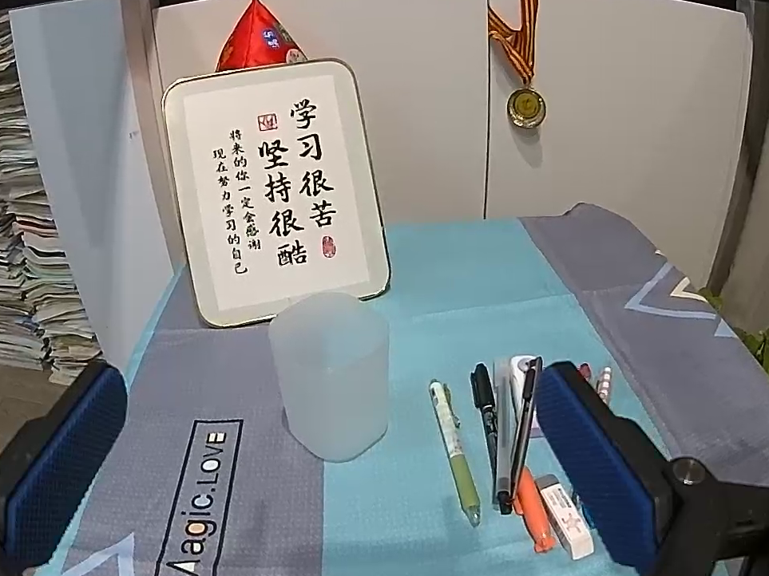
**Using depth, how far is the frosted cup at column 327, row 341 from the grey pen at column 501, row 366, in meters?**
Approx. 0.153 meters

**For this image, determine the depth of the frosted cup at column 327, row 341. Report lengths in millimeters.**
Approx. 314 millimeters

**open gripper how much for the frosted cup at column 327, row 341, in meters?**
Approx. 0.069 meters

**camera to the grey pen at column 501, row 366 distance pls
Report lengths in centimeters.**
Approx. 36.8 centimeters

